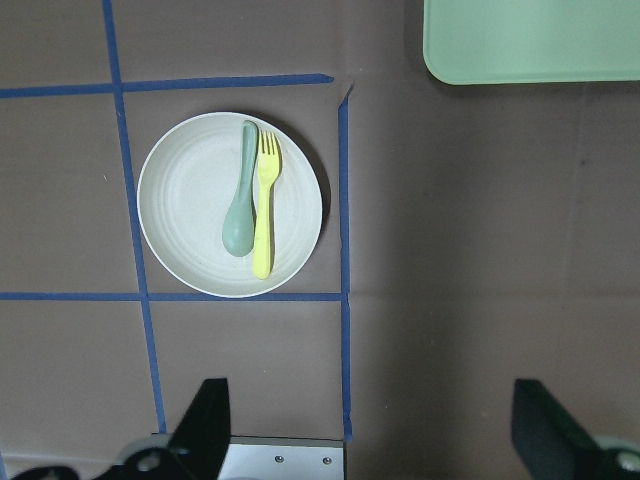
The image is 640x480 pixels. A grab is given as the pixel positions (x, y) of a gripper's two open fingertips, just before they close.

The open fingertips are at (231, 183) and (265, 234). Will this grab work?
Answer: No

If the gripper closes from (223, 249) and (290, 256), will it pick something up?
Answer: No

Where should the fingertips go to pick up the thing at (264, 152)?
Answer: [[211, 207], [285, 205]]

